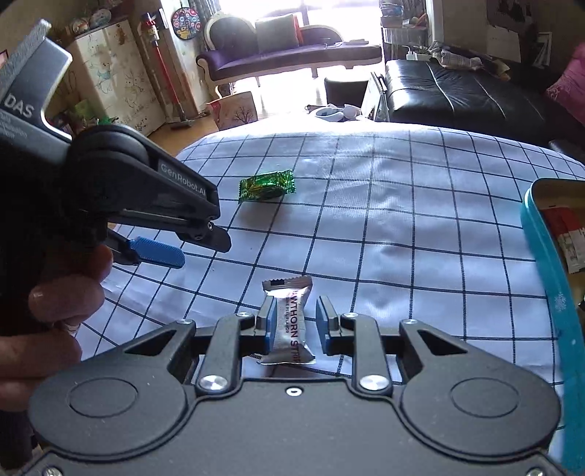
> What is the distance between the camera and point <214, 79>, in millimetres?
It's about 2102 millimetres away.
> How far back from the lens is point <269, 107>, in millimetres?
2250 millimetres or so.
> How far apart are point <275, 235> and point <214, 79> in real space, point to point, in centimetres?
Around 246.3 centimetres.
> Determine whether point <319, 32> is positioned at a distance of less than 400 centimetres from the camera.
Yes.
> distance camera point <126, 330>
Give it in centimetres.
Somewhere near 19.6 centimetres.
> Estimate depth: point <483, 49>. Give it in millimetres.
Roughly 1185 millimetres from the viewpoint.
